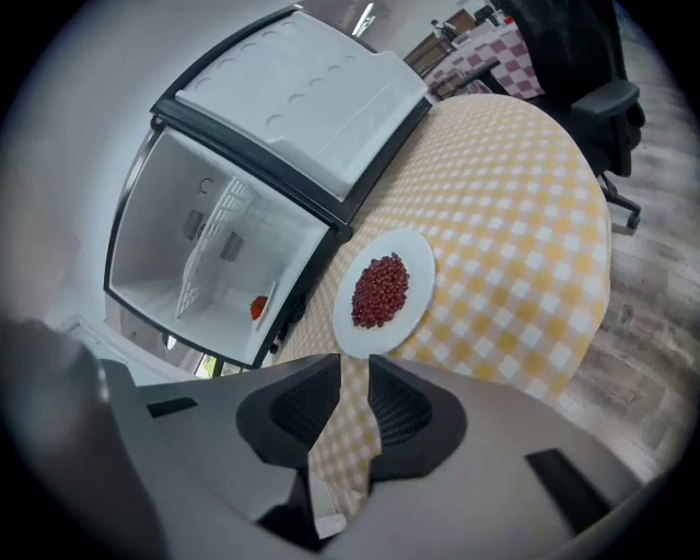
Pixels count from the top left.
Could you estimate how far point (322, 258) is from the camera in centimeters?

35.0 centimetres

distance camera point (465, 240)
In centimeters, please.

12.4 centimetres

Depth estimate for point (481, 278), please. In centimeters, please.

10.1 centimetres

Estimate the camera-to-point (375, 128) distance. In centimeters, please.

22.5 centimetres

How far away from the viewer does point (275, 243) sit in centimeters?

48.7 centimetres

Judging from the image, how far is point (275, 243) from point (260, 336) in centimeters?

28.2 centimetres

